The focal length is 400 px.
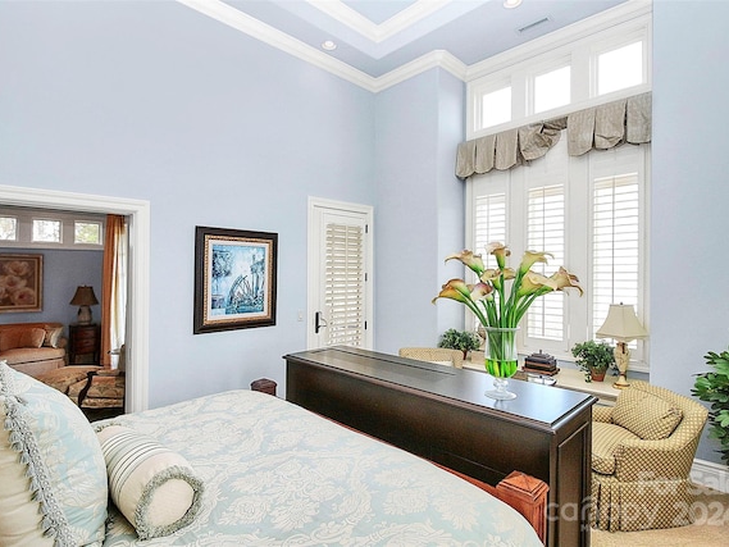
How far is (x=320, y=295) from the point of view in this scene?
13.9 ft

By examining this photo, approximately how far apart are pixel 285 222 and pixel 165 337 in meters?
1.50

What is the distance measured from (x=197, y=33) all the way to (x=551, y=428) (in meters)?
3.77

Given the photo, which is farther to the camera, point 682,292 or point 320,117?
point 320,117

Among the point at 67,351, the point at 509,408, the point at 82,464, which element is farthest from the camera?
the point at 67,351

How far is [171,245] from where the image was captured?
123 inches

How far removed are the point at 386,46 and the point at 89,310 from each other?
591cm

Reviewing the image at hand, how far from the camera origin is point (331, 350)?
2714 millimetres

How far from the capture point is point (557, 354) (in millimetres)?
3815

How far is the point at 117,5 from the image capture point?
2.89 m

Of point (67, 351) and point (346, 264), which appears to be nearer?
point (346, 264)

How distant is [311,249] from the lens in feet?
13.5

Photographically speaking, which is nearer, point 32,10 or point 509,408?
point 509,408

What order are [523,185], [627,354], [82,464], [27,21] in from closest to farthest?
[82,464], [27,21], [627,354], [523,185]

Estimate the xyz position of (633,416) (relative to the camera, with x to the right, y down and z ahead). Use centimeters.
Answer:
(177, 95, 265)

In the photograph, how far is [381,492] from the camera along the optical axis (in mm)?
1225

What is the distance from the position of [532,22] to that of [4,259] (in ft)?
24.2

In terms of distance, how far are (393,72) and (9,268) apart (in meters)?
6.08

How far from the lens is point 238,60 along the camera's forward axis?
356cm

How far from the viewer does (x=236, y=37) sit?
354 cm

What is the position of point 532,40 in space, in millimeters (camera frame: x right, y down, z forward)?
(1644, -2287, 3925)

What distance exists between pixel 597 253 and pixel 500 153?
1.35 meters

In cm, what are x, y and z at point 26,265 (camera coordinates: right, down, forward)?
(-507, -11, 590)
